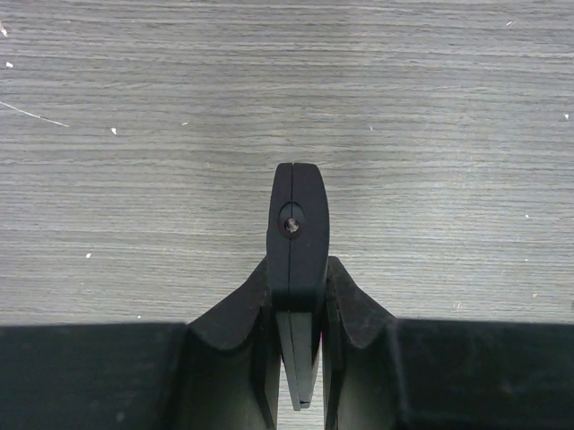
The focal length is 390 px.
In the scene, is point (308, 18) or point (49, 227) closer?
point (308, 18)

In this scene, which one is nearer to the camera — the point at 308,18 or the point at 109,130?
the point at 308,18

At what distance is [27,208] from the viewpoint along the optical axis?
21.5cm

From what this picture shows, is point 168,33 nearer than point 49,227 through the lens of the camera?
Yes

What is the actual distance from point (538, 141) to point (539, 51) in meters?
0.043

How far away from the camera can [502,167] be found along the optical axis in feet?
0.630

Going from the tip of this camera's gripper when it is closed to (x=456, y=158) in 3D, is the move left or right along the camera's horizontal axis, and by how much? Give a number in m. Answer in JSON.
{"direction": "right", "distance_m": 0.082}

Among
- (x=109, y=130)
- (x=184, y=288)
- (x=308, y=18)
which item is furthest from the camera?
(x=184, y=288)

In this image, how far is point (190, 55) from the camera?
18.6 centimetres

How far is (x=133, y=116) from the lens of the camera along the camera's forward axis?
196 millimetres

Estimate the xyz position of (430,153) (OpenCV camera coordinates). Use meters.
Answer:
(0.073, -0.031, 0.192)

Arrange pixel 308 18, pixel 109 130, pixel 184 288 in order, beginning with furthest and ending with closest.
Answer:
pixel 184 288 > pixel 109 130 > pixel 308 18

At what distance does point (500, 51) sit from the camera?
0.577ft

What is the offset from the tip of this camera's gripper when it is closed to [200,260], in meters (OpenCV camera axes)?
(-0.053, 0.006, 0.069)

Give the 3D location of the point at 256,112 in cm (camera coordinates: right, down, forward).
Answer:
(-1.5, -5.1, 19.2)

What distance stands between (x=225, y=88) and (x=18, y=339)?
17.1 centimetres

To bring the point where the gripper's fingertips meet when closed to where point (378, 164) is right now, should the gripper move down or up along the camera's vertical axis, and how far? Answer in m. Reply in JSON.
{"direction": "up", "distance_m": 0.045}

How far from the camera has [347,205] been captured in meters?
0.203

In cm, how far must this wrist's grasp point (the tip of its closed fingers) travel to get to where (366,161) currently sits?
7.5

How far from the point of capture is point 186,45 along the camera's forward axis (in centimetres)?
18.5

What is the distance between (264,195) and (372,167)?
58 millimetres

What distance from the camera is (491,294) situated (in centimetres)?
21.4

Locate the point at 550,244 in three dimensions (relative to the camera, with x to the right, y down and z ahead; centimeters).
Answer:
(14.4, 1.6, 20.3)

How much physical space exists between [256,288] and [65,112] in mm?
156

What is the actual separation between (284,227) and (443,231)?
145 millimetres

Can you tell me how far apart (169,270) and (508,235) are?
0.188m

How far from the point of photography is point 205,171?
20.3cm
